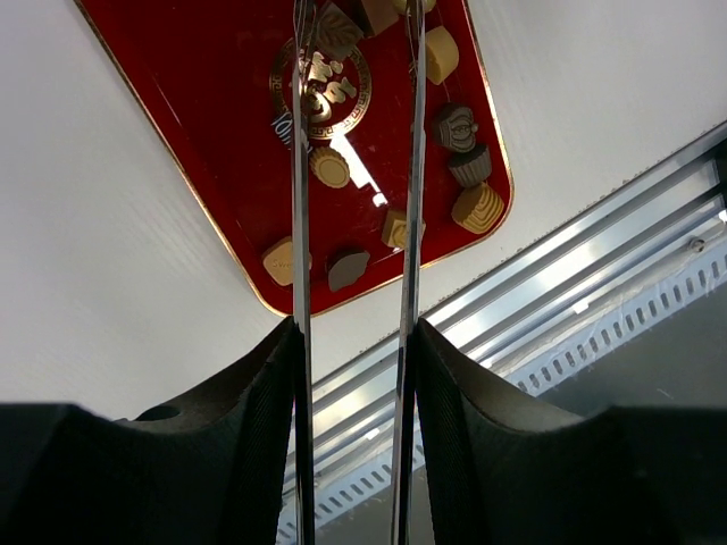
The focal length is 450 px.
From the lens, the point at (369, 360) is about 32.7 centimetres away.
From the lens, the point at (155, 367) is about 29.8 centimetres away.
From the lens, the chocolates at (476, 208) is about 26.0 centimetres away.
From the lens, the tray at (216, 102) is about 23.5 centimetres away.
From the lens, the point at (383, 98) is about 24.9 centimetres away.
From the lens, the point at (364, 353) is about 32.4 centimetres away.
